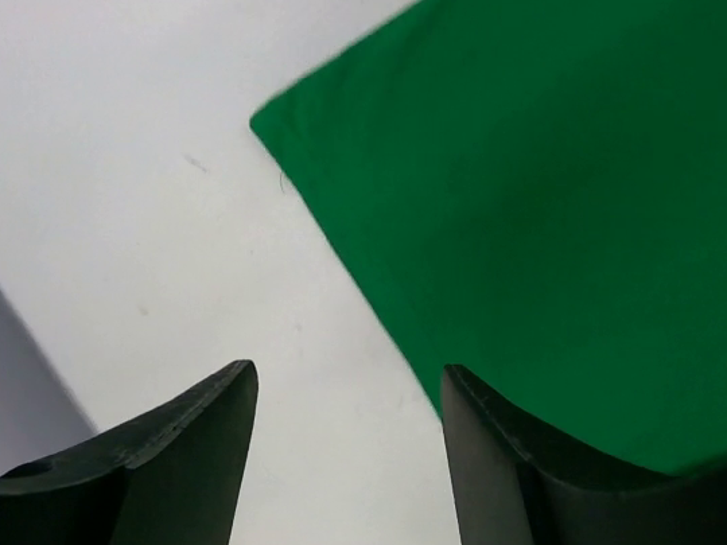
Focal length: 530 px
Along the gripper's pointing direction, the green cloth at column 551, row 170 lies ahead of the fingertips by 13.9 cm.
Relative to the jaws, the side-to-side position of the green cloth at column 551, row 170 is 9.6 cm to the right.
